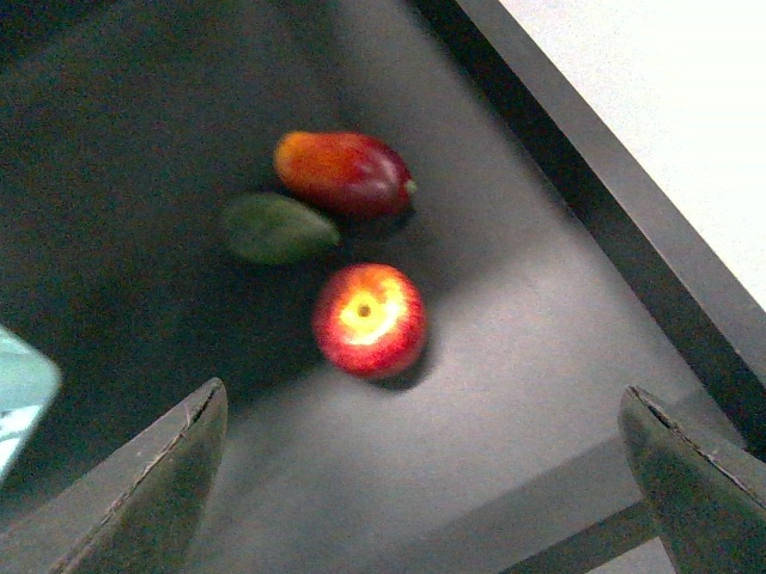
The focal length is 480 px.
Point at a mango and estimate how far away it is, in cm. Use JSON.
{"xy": [342, 171], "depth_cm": 35.1}
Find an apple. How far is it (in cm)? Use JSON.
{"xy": [368, 319], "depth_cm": 30.9}
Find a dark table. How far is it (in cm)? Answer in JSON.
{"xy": [527, 358], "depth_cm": 33.4}
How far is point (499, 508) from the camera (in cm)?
30.7
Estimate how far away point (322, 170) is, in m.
0.355
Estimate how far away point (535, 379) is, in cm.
32.8
